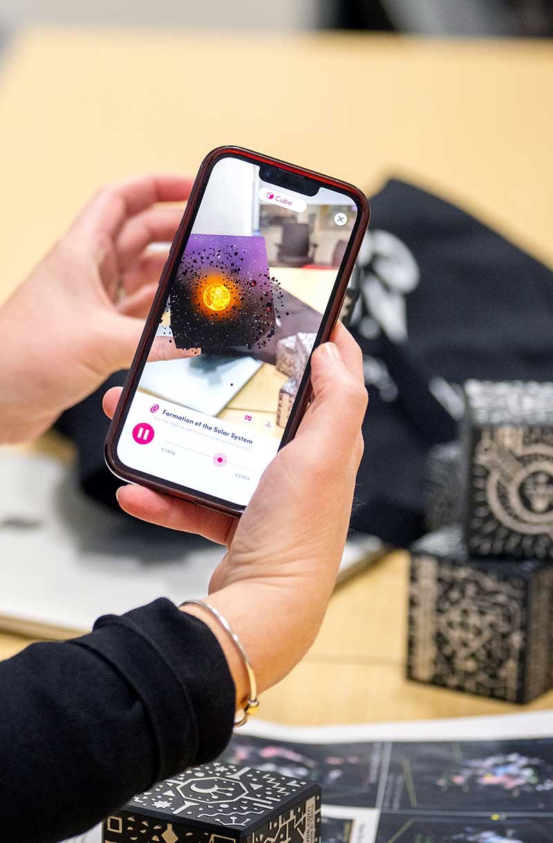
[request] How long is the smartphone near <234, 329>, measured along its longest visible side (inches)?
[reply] about 6.0 in
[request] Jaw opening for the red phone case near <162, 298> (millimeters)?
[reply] about 74 mm
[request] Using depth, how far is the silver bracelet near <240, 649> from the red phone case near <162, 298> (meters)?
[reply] about 0.174 m
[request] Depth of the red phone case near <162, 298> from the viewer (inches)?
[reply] about 28.7 in
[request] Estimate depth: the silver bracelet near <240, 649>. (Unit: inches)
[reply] about 24.9 in
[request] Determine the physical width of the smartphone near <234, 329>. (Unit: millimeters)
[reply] about 72 mm
